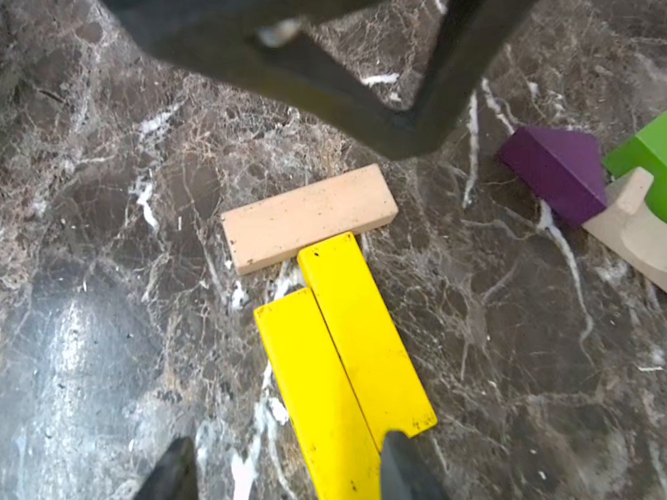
Is the spot at pixel (570, 183) further away from the camera than the spot at pixel (443, 87)? Write 1 for yes and 0 for no.
1
I want to know how far the spot at pixel (259, 492) is from the camera. Round it. Write numbers in words.
twenty centimetres
Looking at this photo, what's the depth of the spot at pixel (543, 226)? Round it. Write numbers in words.
twenty-six centimetres
Estimate, in the real 3D scene, the distance from the spot at pixel (570, 183) to the spot at pixel (259, 492). Round it. Write numbers in words.
twenty-one centimetres
What's the distance from my viewpoint to the spot at pixel (428, 421)? Round it. Write numbers in words.
twenty-one centimetres
How far is the spot at pixel (569, 270) from where the picture was taken? Round it. Write numbers in words.
twenty-six centimetres
What's the camera's distance to the spot at pixel (310, 185)? Round it. Write numbers in words.
twenty-three centimetres
